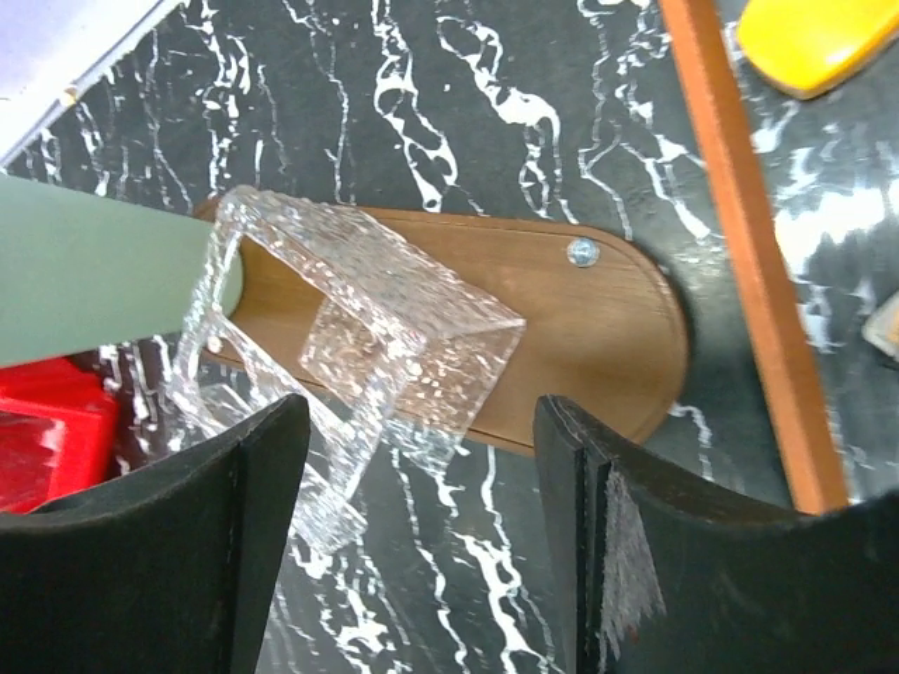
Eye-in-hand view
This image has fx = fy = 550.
The forward distance from the fingertips along the gripper's pointing direction to the wooden tray at pixel <604, 344> is 2 inches.
Aligning the TCP with the wooden tray at pixel <604, 344> requires a shift to the right.
